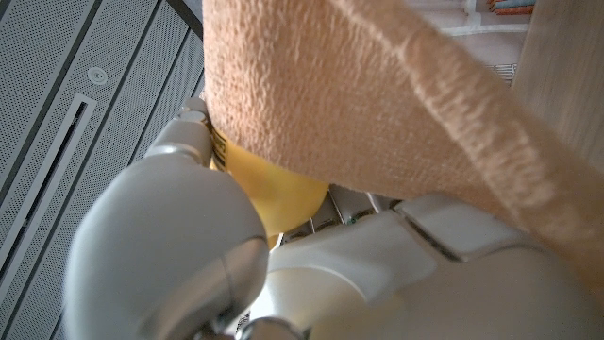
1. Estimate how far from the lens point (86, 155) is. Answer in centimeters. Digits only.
104.5
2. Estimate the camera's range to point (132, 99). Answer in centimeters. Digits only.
115.6
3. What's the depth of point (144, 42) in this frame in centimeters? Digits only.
113.4
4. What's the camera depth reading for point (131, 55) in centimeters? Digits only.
109.7
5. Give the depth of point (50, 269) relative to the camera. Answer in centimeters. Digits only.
104.7
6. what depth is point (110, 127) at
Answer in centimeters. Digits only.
110.4
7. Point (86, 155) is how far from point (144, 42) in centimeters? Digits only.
61.5
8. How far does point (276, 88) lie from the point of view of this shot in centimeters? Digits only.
6.9
